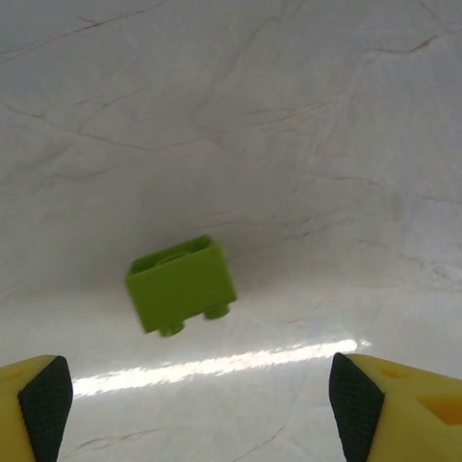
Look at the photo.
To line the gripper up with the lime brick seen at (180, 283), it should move 0.6 cm to the left and 0.7 cm up.
